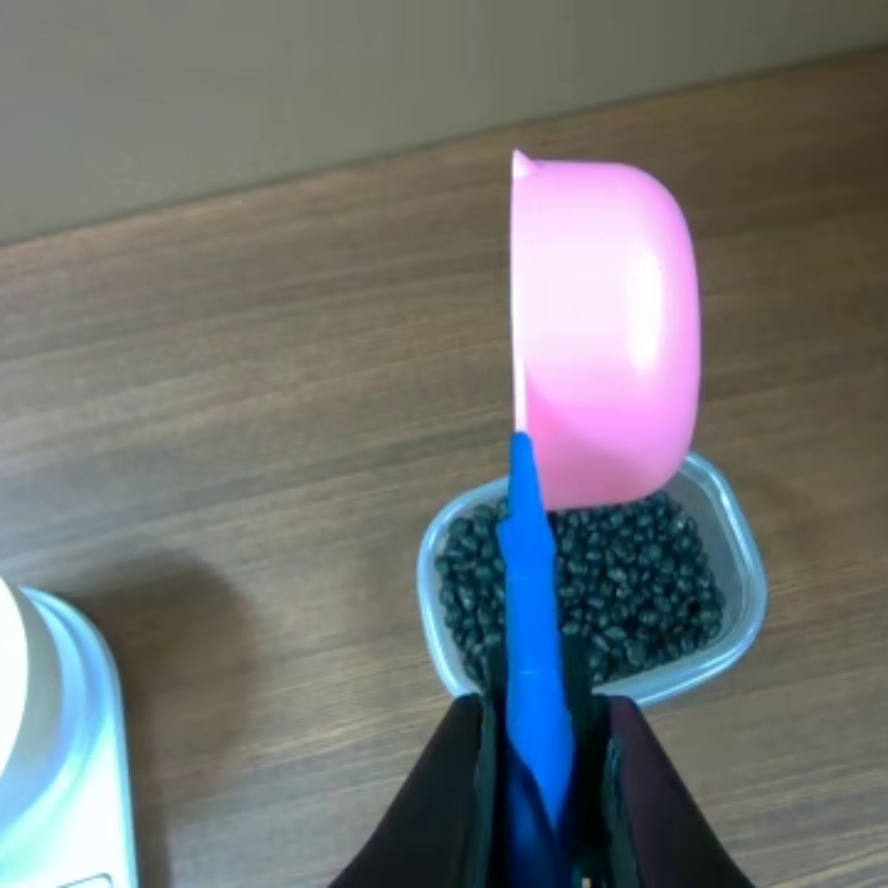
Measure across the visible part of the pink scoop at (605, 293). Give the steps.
Real size ≈ 6.2 cm
Opposite edges: (605, 164), (605, 504)
Size in the image = 504 - 164 = 340 px
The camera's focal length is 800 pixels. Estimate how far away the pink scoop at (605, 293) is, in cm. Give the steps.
Distance = focal length × real size / size in the image = 800 × 6.2 / 340 = 14.6 cm
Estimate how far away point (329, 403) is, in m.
0.498
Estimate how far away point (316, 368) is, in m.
0.508
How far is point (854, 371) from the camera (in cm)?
50.4
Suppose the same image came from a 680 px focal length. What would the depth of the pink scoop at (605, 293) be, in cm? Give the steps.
Distance = focal length × real size / size in the image = 680 × 6.2 / 340 = 12.4 cm
